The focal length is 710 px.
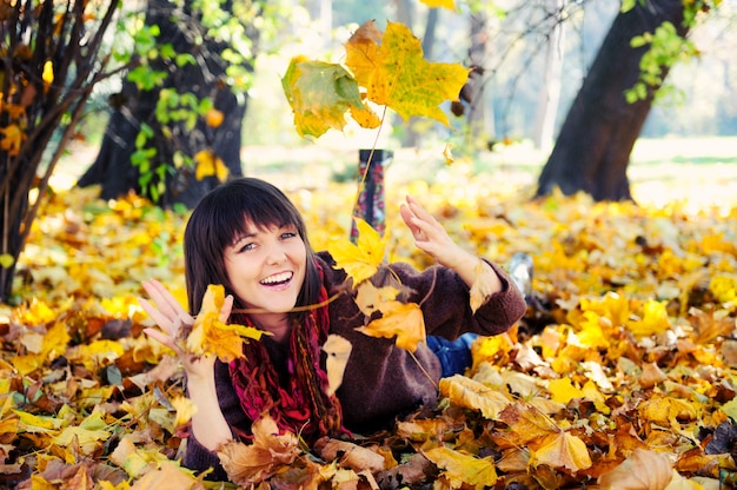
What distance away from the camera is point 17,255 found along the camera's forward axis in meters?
2.87

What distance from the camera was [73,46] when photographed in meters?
2.53

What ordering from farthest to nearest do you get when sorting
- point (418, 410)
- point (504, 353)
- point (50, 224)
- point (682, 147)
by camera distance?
point (682, 147) > point (50, 224) > point (504, 353) > point (418, 410)

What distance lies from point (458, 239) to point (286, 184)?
5.44 metres

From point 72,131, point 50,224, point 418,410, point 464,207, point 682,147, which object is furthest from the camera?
point 682,147

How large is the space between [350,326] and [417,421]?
0.28 meters

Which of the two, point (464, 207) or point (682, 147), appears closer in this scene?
point (464, 207)

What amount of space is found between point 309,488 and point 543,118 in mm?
19229

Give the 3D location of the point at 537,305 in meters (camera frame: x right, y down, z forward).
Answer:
(0.66, 0.24, 2.74)

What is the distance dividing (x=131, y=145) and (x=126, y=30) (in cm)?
233

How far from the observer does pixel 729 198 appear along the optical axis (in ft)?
22.0

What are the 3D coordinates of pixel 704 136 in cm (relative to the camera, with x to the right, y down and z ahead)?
(1520, -492, 3197)

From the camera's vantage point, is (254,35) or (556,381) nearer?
(556,381)

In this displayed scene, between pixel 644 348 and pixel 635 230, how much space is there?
6.66 feet

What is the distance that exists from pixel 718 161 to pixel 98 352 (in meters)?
13.9

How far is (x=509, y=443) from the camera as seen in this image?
4.82 ft

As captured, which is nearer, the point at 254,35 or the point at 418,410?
the point at 418,410

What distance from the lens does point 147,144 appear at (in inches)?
187

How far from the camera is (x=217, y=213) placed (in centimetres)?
166

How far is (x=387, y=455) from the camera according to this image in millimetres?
1578

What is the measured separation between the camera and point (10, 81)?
2.46 metres

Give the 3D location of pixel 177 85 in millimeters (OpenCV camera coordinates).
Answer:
(-1279, -1066, 4727)

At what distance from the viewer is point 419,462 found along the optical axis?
1544 millimetres
